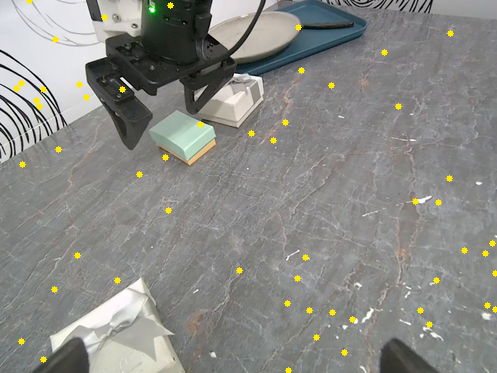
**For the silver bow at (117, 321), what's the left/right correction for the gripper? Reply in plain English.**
Best guess: 3.3 in left.

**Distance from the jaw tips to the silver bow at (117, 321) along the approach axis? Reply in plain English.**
About 3.4 in along the axis.

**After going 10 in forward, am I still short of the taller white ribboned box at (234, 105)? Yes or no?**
yes

